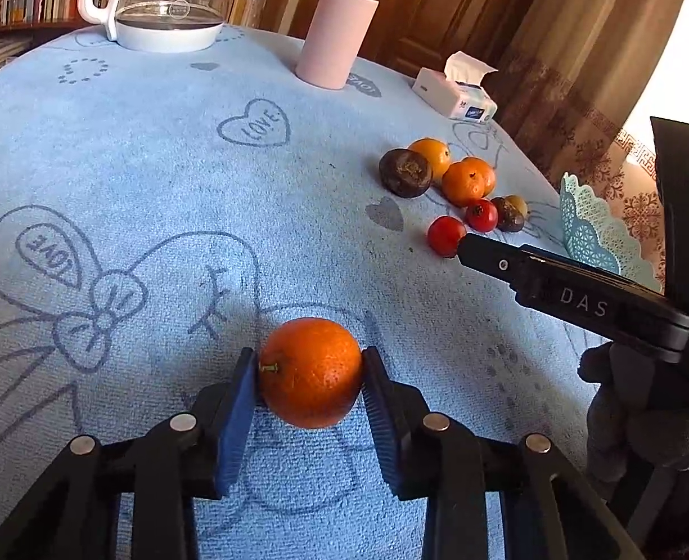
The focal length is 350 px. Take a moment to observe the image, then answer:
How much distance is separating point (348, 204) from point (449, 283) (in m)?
0.086

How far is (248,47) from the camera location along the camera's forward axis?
0.372m

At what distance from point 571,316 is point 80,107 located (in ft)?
1.085

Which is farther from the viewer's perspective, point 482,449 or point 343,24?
point 343,24

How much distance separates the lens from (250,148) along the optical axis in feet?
0.749

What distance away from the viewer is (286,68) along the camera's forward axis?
36.2 cm

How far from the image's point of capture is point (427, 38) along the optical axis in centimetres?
108.9

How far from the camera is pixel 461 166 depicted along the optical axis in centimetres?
28.2

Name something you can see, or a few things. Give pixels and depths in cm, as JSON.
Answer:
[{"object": "tomato", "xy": [445, 236], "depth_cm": 22.6}]

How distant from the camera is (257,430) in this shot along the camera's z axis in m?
0.117

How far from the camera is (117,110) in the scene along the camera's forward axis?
0.643 feet

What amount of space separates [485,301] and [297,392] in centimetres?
16.9

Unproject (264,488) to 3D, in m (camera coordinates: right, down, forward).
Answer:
(-0.027, 0.074, 0.104)

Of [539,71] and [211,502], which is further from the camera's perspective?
[539,71]

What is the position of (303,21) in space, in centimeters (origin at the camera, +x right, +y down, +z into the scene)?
(-13.4, -100.5, 106.7)

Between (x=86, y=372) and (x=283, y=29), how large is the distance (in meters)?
1.417

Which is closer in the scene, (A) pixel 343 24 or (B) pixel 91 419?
(B) pixel 91 419

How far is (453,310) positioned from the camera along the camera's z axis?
0.207 metres
